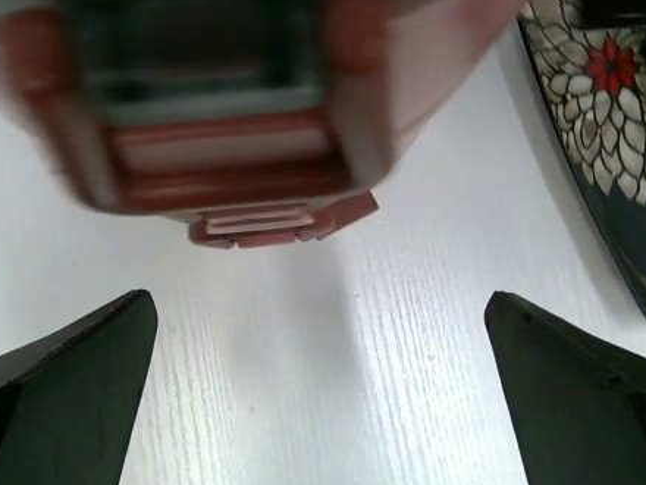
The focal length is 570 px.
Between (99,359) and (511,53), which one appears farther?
(511,53)

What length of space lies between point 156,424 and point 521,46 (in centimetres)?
26.3

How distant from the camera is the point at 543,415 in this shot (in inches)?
4.56

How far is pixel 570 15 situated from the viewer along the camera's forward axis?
0.284 meters

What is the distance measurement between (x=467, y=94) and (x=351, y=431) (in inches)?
7.01

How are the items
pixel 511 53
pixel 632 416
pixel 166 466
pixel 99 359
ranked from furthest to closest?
1. pixel 511 53
2. pixel 166 466
3. pixel 99 359
4. pixel 632 416

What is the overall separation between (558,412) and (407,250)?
17.8 cm

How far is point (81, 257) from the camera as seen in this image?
0.901ft

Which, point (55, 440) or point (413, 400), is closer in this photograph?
point (55, 440)

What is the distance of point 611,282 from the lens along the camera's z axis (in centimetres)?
28.8

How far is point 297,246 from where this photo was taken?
28.0 centimetres

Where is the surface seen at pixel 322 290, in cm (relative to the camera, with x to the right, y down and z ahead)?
(0.0, 2.3, 28.0)

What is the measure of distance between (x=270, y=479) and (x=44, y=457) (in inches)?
7.67

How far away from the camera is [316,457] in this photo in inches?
10.76

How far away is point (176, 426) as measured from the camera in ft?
0.889

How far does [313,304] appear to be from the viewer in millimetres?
279

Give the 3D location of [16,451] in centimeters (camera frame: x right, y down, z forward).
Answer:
(-4.5, 3.1, 8.5)

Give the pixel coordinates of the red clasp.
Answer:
[281,224]
